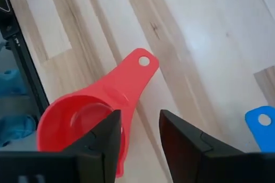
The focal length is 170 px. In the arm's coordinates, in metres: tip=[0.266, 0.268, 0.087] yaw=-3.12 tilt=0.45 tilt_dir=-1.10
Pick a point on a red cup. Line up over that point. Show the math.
Red cup: at (90, 116)
Going straight down, the gripper lands at: (150, 106)
Offset right in the picture: about -0.066 m
Offset up in the picture: about -0.012 m
Picture right, in the arm's axes = (cos(yaw), sin(yaw)) = (cos(-3.12), sin(-3.12)) = (-1.000, -0.022)
Picture up, in the arm's axes = (-sin(yaw), cos(yaw)) = (0.022, -1.000)
Move = offset right * picture right + offset up * picture up = -0.066 * (-1.000, -0.022) + (-0.012) * (0.022, -1.000) = (0.066, 0.013) m
New position = tip + move = (0.266, 0.268) + (0.066, 0.013) = (0.332, 0.281) m
Distance to move = sqrt(0.066^2 + 0.013^2) = 0.067 m
Already lined up (within 0.02 m)? 0.067 >= 0.02, so no
